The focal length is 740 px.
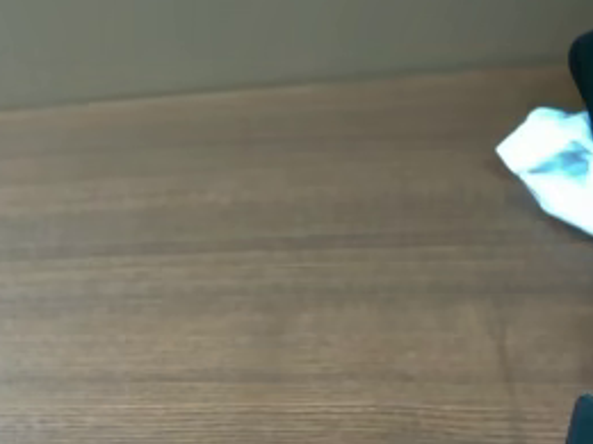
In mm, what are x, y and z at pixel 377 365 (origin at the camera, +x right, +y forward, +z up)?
(35, 343, -64)

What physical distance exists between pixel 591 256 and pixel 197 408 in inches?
8.44

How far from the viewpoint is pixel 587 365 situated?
334 mm

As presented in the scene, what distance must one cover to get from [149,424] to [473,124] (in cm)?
31.6

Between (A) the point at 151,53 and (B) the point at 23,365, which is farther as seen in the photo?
(A) the point at 151,53

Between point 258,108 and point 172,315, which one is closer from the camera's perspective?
point 172,315

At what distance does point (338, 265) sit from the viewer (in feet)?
1.329

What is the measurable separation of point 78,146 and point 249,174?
0.489ft

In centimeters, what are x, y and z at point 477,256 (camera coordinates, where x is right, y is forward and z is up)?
(9.4, 40.3, -1.7)

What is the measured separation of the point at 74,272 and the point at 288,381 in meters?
0.155

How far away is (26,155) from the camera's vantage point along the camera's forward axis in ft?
1.807

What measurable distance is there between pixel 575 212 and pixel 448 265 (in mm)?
78

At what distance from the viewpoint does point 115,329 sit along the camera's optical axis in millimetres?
377

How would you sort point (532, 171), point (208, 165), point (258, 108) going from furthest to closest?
1. point (258, 108)
2. point (208, 165)
3. point (532, 171)

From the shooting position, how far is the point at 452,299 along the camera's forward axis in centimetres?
37.5

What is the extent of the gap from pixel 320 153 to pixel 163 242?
0.134m

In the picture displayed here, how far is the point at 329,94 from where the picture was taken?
58.8 cm

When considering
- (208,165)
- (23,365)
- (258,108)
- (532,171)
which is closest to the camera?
(23,365)

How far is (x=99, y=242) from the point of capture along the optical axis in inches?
17.47

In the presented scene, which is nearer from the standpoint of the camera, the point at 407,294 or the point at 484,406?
the point at 484,406

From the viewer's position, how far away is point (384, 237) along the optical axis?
424 millimetres

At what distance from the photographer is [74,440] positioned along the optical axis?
32.0 centimetres

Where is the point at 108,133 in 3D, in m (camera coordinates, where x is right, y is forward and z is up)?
(-0.148, 0.567, 0.070)
